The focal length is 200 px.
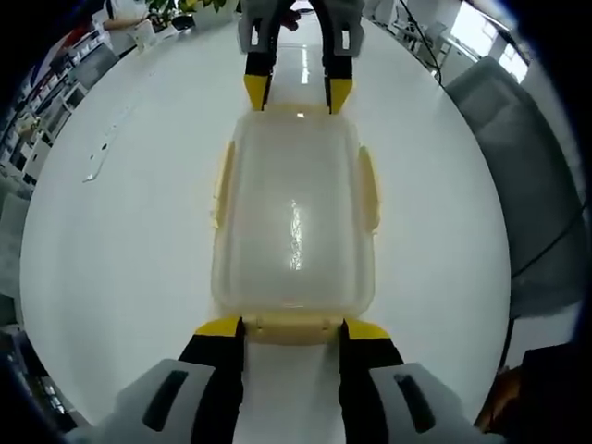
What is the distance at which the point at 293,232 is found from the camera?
0.129m

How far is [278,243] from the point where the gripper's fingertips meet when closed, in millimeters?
41

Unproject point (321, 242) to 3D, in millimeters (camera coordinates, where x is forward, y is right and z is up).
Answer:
(128, 18, -9)

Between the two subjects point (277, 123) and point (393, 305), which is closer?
point (393, 305)

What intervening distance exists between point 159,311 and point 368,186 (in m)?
0.196

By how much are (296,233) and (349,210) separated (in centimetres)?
4.1

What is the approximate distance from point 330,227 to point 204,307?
0.348ft

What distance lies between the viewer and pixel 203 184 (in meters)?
0.149

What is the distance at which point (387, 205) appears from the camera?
0.477ft

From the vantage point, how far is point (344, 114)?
0.174 meters

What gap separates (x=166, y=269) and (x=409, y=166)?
23.3 cm

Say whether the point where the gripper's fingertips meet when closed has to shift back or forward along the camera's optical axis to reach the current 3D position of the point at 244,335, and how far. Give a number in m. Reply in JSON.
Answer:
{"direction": "back", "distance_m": 0.021}

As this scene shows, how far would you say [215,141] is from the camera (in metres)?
0.162

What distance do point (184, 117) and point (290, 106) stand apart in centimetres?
12.5

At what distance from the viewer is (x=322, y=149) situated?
15.6 centimetres

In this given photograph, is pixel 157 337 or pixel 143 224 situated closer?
pixel 157 337

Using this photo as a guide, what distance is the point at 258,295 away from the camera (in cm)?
11.8

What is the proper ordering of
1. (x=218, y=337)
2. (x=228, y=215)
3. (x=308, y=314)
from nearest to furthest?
1. (x=218, y=337)
2. (x=308, y=314)
3. (x=228, y=215)

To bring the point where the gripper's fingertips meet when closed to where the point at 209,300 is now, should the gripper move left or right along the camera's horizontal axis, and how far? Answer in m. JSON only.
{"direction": "left", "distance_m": 0.057}

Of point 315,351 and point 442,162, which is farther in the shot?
point 442,162

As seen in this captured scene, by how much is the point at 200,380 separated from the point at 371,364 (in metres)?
0.066

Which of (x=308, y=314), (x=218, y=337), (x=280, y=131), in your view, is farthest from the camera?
(x=280, y=131)

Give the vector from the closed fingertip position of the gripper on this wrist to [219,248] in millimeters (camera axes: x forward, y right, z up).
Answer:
(5, -49, 37)

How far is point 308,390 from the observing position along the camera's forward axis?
0.346ft

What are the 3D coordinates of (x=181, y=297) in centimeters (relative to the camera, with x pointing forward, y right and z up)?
(12.3, -8.4, -5.2)

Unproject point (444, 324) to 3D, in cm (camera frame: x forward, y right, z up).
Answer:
(11.7, 13.1, -8.3)

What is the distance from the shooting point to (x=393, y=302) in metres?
0.125
